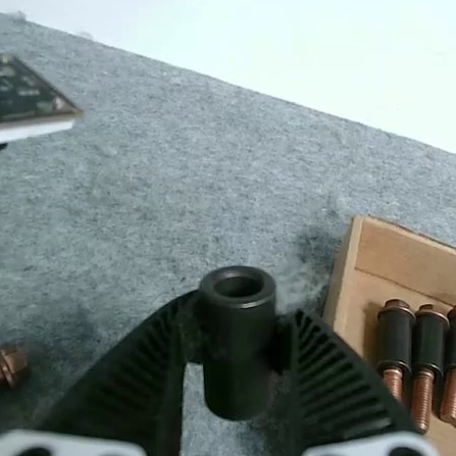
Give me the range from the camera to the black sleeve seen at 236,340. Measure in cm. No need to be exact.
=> Approx. 11 cm
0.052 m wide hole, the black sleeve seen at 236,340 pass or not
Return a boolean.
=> True
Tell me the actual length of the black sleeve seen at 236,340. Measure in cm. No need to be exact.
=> Approx. 4 cm
